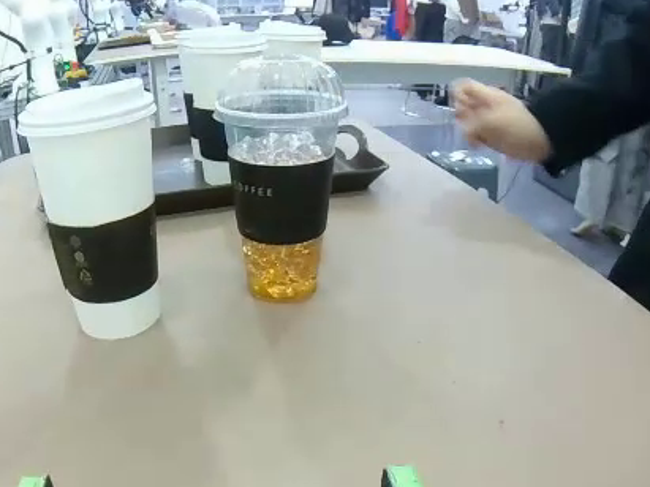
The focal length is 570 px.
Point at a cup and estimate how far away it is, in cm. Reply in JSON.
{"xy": [280, 106], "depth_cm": 35.2}
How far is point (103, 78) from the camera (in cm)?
236.4
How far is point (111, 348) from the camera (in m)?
0.386
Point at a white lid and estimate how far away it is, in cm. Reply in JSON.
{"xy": [86, 109], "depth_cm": 30.7}
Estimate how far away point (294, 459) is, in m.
0.297
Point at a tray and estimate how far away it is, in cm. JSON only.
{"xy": [174, 141], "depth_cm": 79.5}
